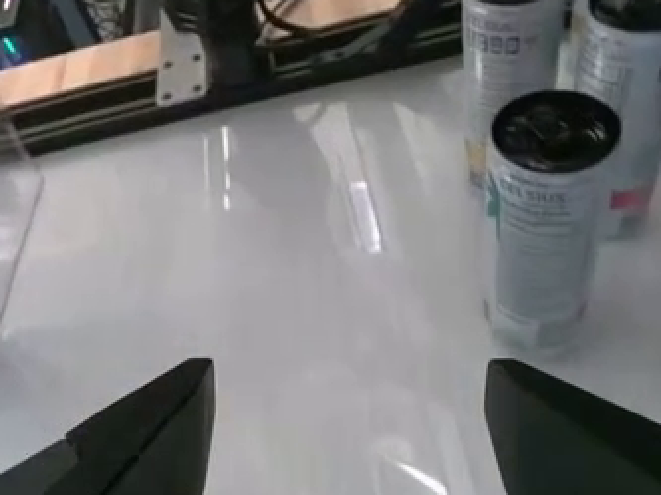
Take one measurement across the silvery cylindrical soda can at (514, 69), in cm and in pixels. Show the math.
Physical size ≈ 5.3 cm
Edges: (465, 69), (556, 69)
Apparent size = 556 − 465 = 91 px
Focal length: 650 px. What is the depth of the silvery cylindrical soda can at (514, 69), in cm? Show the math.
Distance = focal length × physical size / apparent size = 650 × 5.3 / 91 = 37.9 cm
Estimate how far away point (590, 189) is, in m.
0.277
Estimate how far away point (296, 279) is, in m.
0.470
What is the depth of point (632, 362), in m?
0.377
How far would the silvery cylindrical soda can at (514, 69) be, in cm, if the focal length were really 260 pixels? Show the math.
Distance = focal length × physical size / apparent size = 260 × 5.3 / 91 = 15.1 cm
